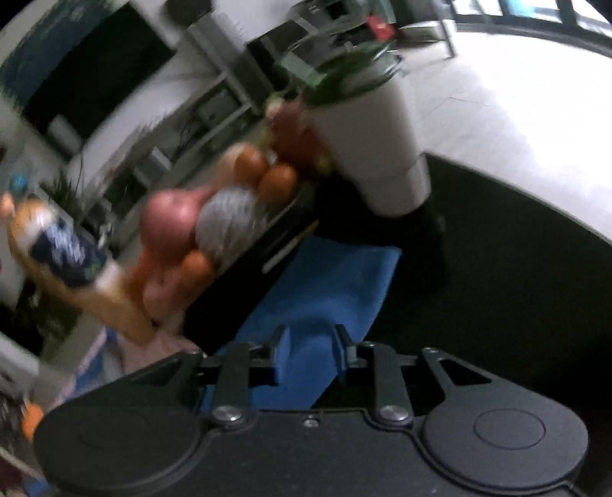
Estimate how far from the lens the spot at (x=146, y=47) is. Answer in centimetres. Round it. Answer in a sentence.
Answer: From the viewpoint of this photo, the spot at (x=146, y=47) is 133cm away.
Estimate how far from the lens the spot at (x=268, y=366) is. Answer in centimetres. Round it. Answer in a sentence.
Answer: From the viewpoint of this photo, the spot at (x=268, y=366) is 9cm away.
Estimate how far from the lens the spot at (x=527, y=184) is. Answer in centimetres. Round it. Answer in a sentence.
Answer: From the viewpoint of this photo, the spot at (x=527, y=184) is 64cm away.
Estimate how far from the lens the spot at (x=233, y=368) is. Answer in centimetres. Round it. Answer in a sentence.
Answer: From the viewpoint of this photo, the spot at (x=233, y=368) is 8cm away.
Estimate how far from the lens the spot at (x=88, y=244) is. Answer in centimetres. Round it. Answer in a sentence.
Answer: From the viewpoint of this photo, the spot at (x=88, y=244) is 29cm away.
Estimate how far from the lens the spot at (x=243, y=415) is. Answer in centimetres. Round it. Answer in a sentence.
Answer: From the viewpoint of this photo, the spot at (x=243, y=415) is 6cm away.
